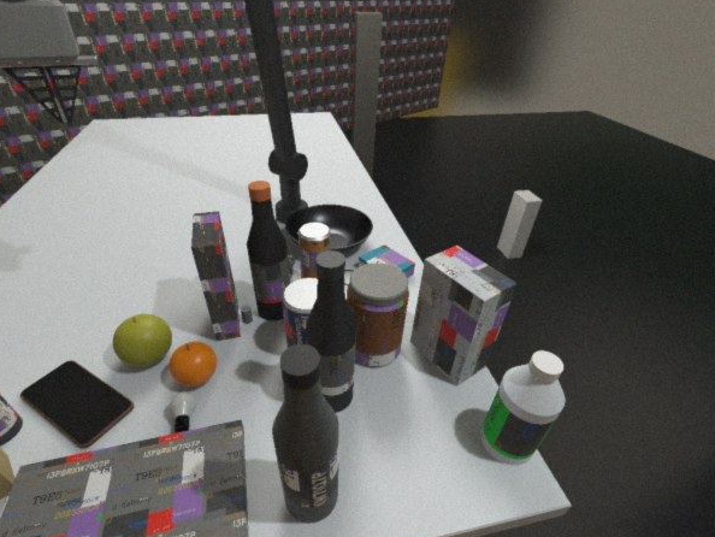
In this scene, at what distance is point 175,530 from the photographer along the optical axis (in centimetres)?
36.7

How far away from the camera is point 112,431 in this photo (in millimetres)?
470

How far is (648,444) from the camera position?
1.462 metres

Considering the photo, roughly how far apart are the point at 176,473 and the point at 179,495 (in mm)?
25

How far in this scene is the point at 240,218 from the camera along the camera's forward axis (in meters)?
0.907

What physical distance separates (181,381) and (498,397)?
0.401 meters

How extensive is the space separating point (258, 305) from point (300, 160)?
13.92 inches

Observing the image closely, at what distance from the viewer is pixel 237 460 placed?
0.425m

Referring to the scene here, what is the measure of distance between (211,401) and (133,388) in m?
0.116

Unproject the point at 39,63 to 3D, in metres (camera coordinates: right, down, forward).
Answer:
(-0.345, -0.223, 0.410)

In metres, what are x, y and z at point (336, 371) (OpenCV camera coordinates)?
(-0.026, 0.123, 0.452)

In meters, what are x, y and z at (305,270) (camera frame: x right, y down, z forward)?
(-0.089, 0.003, 0.642)

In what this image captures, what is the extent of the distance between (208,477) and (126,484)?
8.5cm

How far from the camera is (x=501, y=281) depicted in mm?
480

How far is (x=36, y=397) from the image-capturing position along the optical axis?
0.494 metres

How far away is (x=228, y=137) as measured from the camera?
4.463 feet

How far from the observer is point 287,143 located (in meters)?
0.787

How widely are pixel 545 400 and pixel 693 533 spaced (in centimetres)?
140.7
